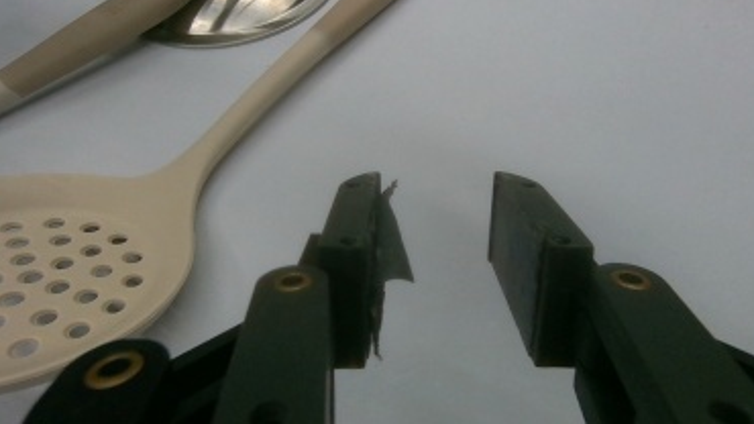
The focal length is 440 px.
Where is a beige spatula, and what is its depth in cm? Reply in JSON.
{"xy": [149, 1], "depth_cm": 24.5}
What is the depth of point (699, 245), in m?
0.179
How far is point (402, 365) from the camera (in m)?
0.157
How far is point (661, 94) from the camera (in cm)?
22.6
